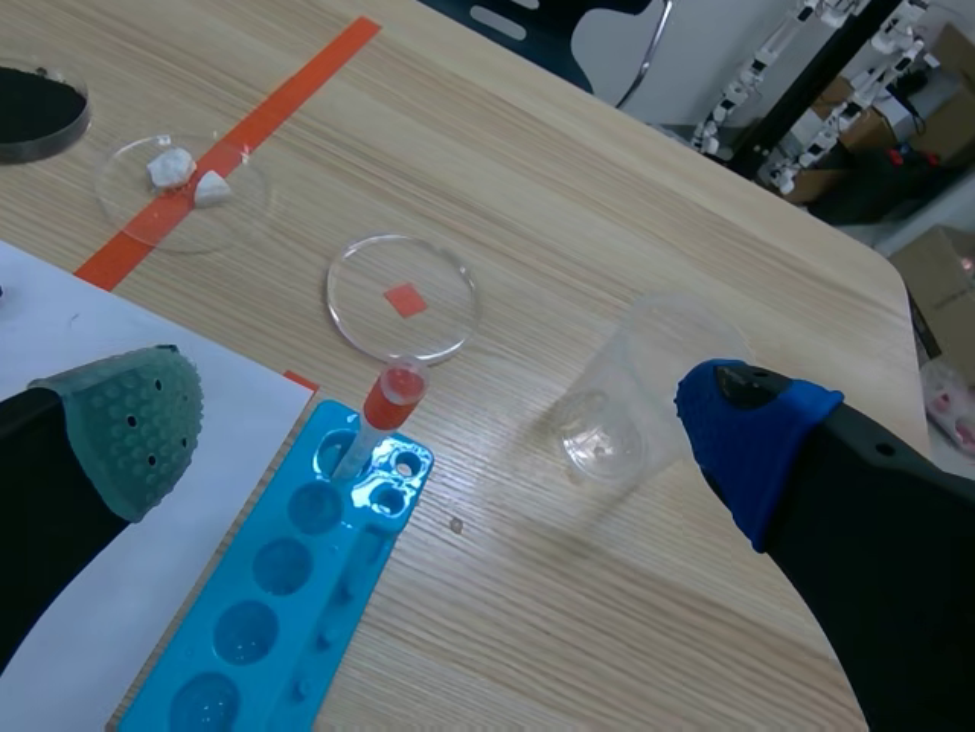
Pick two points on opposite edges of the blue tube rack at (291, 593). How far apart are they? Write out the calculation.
Actual size ≈ 5.4 cm
Edges: (221, 557), (351, 639)
Size in pixels = √((351 - 221)² + (639 - 557)²) = 154 px
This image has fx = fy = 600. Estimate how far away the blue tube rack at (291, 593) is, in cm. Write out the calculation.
Distance = focal length × actual size / size in pixels = 600 × 5.4 / 154 = 21.0 cm
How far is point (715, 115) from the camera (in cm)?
148.2
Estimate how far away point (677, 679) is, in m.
0.281
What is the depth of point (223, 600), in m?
0.194
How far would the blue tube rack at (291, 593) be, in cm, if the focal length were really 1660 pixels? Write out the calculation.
Distance = focal length × actual size / size in pixels = 1660 × 5.4 / 154 = 58.2 cm
